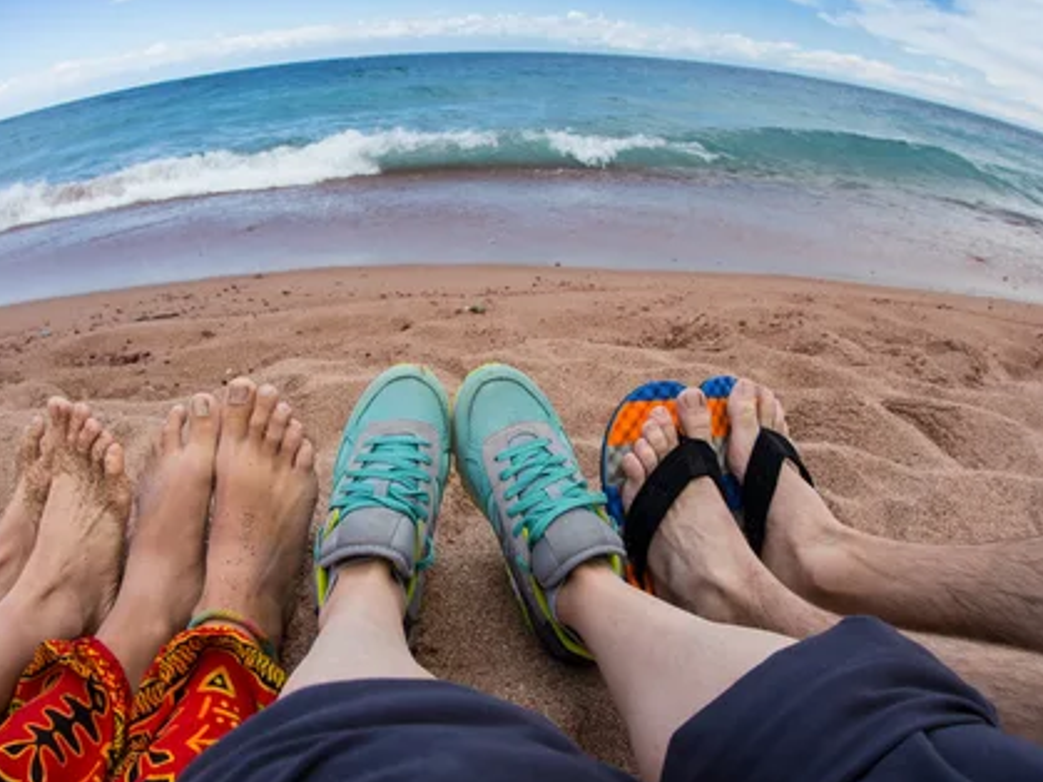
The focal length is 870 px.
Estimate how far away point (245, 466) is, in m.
0.67
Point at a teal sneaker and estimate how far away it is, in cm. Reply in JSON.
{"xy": [531, 496], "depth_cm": 59.5}
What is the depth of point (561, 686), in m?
0.54
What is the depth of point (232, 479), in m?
0.67
